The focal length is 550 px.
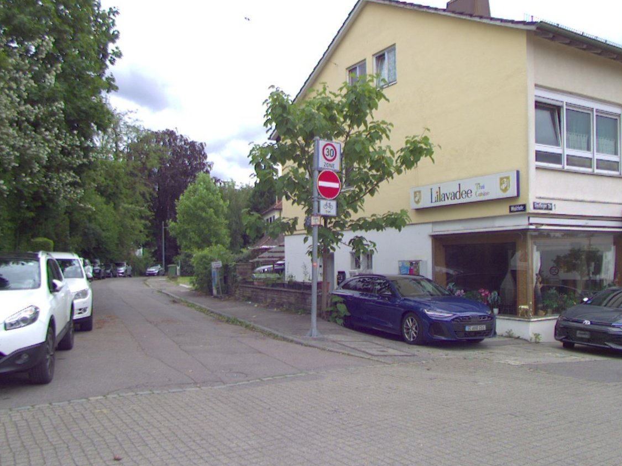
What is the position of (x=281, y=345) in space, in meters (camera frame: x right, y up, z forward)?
(-0.56, -2.02, 10.13)

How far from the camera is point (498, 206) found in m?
14.0

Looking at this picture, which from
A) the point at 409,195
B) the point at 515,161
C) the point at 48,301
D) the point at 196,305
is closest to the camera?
the point at 48,301

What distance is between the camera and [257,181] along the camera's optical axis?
14.4 m

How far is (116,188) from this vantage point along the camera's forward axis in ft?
181

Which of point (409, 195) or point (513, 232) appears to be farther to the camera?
point (409, 195)

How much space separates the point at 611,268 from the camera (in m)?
15.7

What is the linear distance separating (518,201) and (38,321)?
36.3ft

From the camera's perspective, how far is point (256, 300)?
714 inches

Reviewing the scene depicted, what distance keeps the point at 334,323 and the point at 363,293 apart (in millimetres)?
1055

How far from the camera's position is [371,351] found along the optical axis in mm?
9513

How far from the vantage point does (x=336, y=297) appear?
13.8 metres

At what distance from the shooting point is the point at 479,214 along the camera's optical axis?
1447cm

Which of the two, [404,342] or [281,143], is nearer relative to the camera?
[404,342]

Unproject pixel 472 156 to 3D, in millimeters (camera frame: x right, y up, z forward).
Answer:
(4172, 1896, 14670)

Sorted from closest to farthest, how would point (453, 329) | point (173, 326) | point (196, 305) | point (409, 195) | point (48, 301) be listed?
point (48, 301) → point (453, 329) → point (173, 326) → point (409, 195) → point (196, 305)

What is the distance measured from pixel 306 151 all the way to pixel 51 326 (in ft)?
26.1

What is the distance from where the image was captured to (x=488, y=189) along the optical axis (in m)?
14.0

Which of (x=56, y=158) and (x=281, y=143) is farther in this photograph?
(x=56, y=158)

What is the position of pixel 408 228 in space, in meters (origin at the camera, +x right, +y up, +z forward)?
(2.91, 0.12, 16.66)

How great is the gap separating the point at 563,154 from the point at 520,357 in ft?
19.7

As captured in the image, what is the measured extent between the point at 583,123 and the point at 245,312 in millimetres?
10262

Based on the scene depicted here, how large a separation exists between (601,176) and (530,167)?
292 centimetres
